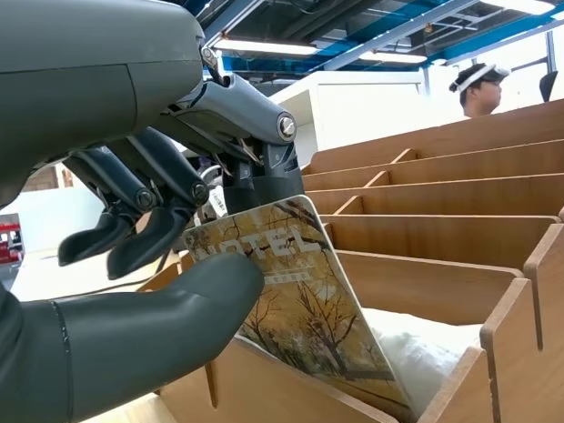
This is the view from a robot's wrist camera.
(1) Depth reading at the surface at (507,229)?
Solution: Roughly 133 millimetres.
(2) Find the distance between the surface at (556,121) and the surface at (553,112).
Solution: Around 4 millimetres.
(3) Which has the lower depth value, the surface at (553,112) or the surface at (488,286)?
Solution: The surface at (488,286), it seems.
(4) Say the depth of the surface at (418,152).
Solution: Roughly 237 millimetres from the viewpoint.
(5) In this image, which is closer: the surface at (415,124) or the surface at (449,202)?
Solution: The surface at (449,202) is closest.
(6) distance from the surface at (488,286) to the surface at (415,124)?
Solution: About 489 millimetres, straight-line.
